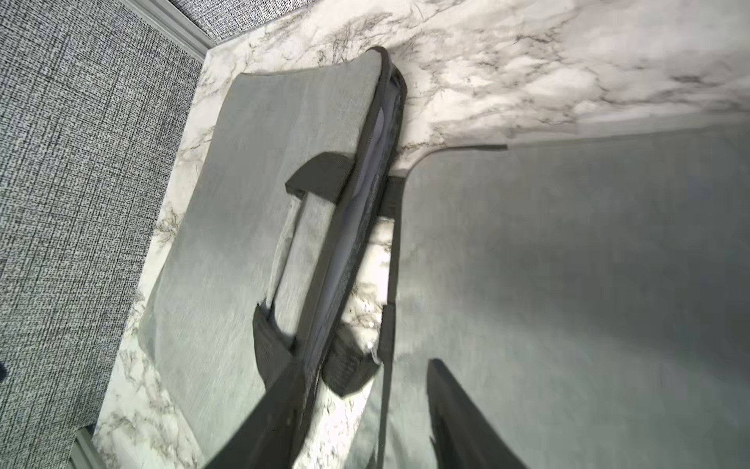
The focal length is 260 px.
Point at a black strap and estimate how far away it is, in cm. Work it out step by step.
Pixel: (321, 176)
Edge pixels: (313, 193), (326, 152)
Size in the image = √((326 − 313)² + (193 − 152)²) = 43 px
True size ≈ 3.5 cm
Depth = focal length × true size ÷ size in the image = 260 × 3.5 ÷ 43 = 21.2 cm
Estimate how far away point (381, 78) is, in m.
0.217
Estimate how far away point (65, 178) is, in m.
0.438
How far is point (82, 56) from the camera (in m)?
0.447
